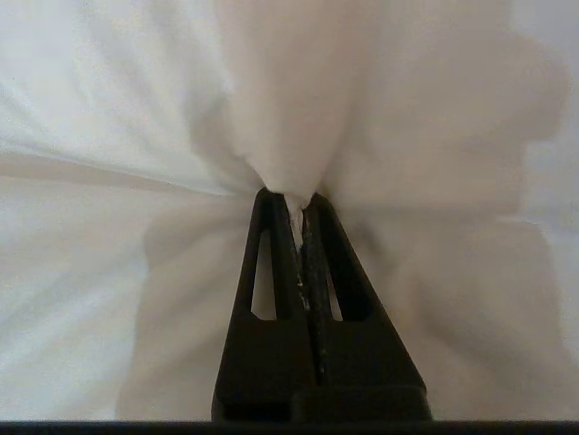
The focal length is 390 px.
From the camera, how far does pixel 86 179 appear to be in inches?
5.89

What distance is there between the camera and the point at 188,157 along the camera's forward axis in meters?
0.147

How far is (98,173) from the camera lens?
15.1 cm

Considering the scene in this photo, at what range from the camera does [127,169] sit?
15.0 centimetres

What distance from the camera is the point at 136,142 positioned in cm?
14.5

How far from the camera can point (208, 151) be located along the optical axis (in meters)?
0.144

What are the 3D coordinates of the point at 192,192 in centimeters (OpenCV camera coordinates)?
(-3.8, -1.0, 15.1)

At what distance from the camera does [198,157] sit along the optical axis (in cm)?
14.7

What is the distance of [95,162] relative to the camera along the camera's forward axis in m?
0.150

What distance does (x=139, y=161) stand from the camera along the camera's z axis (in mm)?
148
